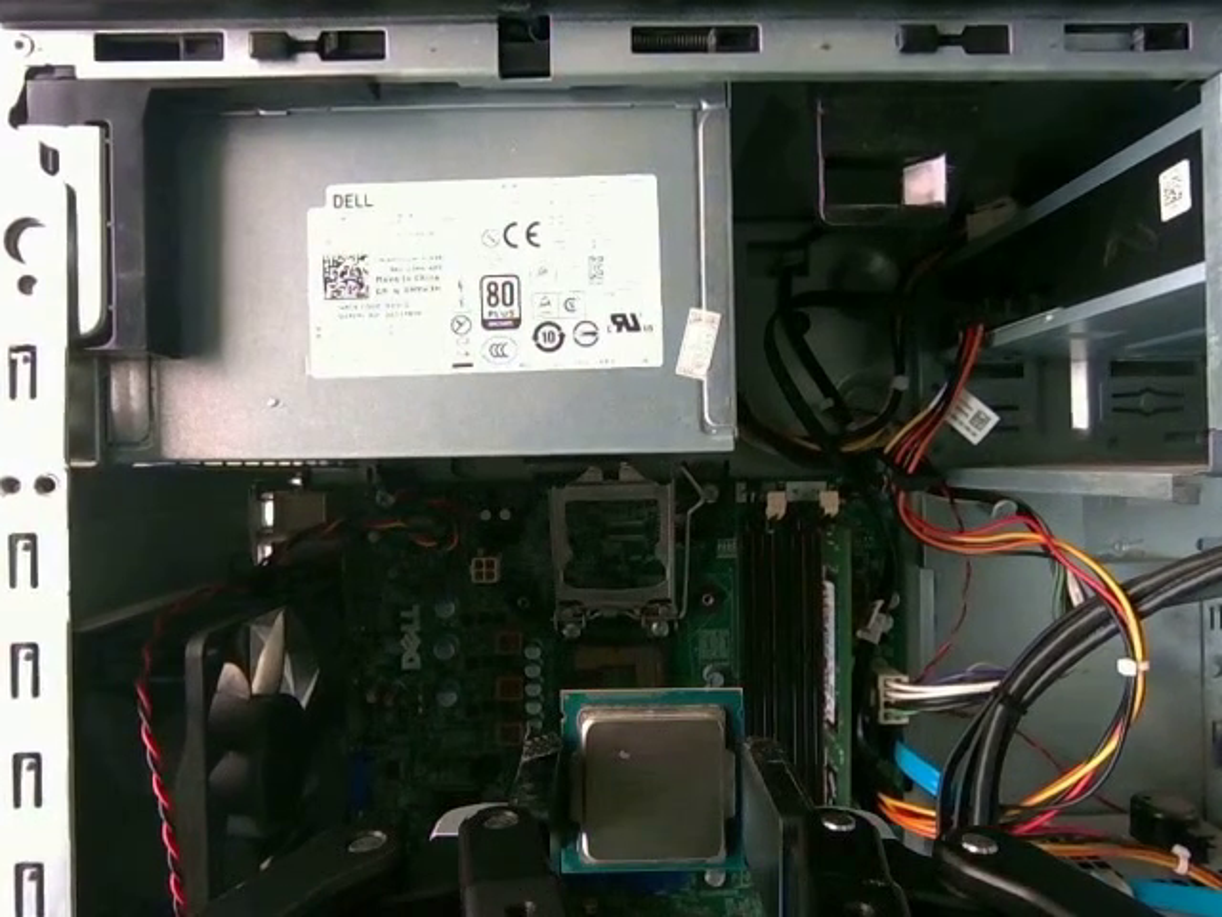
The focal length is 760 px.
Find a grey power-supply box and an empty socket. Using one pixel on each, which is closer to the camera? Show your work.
Grey power-supply box: at (442, 268), depth ≈ 16.7 cm
Empty socket: at (611, 554), depth ≈ 30.8 cm
Depths: 16.7 < 30.8
Closer: grey power-supply box
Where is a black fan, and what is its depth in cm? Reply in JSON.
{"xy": [251, 726], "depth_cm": 20.0}
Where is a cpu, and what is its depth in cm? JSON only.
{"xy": [650, 784], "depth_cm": 15.1}
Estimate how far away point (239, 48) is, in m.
0.156
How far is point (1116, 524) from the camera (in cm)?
27.2
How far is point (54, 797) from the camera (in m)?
0.150
